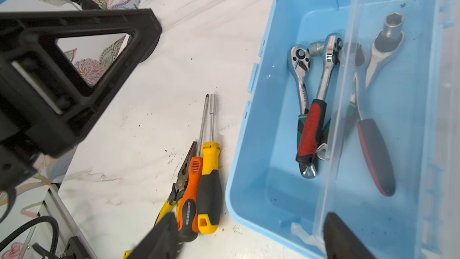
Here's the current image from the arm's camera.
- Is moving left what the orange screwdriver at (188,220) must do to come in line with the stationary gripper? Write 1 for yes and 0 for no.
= 0
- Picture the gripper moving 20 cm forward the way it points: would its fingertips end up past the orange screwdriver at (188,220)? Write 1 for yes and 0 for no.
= 1
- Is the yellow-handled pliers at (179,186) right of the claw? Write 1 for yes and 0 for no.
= 0
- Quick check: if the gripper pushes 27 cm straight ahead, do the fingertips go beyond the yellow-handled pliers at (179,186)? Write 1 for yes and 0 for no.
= 1
